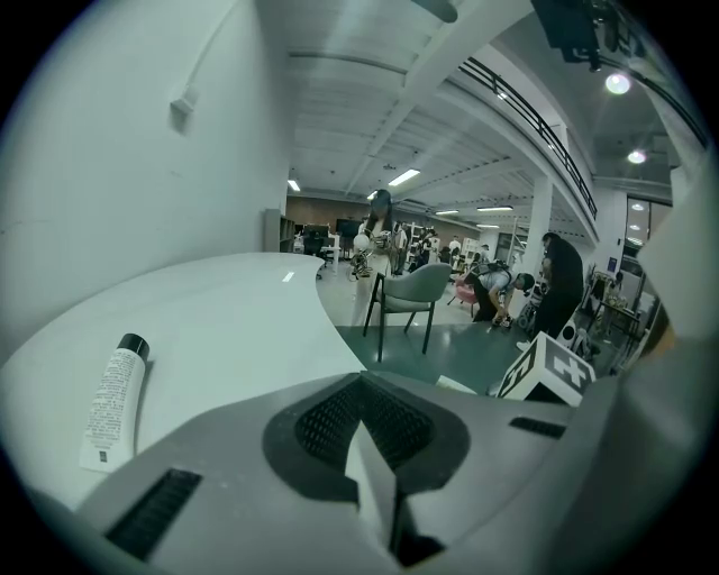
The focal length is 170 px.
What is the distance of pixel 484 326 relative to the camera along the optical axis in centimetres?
198.2

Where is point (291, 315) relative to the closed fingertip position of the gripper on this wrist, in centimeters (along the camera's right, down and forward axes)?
(-11.0, -1.4, 13.9)

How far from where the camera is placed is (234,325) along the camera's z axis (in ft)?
0.647

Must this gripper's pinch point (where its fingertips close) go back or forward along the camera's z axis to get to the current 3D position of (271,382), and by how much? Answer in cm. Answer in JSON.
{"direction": "forward", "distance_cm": 2.0}

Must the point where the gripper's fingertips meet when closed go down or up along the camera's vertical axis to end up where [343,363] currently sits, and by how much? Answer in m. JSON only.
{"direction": "down", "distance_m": 0.024}

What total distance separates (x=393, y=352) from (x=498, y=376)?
36.67 inches

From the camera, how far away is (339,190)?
454.1 centimetres

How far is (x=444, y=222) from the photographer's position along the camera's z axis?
14.726ft

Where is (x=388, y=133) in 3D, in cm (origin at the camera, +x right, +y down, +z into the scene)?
(42.1, -218.7, 185.2)

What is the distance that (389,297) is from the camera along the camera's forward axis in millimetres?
1149

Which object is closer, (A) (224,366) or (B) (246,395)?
(B) (246,395)

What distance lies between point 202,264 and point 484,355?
2.104m

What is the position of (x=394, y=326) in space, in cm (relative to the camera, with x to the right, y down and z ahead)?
(40.1, 40.3, 179.6)

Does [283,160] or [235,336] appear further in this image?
[283,160]

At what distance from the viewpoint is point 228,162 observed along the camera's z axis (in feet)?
2.043

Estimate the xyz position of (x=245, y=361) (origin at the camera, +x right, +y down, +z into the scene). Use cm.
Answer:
(-11.3, 7.2, 14.5)

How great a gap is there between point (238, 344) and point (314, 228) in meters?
3.906

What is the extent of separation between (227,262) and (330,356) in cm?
58.2

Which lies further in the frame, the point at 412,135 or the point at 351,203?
the point at 351,203

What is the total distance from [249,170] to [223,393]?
131.4 cm

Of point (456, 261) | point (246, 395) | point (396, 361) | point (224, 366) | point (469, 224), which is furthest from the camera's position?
point (469, 224)

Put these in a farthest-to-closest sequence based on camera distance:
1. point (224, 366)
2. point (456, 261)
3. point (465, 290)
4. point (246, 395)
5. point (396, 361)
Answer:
point (456, 261) > point (465, 290) > point (396, 361) > point (224, 366) > point (246, 395)

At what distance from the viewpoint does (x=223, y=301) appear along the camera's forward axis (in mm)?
249

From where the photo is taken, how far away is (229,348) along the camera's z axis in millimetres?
155

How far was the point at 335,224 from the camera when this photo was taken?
4768 millimetres

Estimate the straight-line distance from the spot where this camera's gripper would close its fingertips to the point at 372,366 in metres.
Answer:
1.179

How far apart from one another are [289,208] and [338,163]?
217.6cm
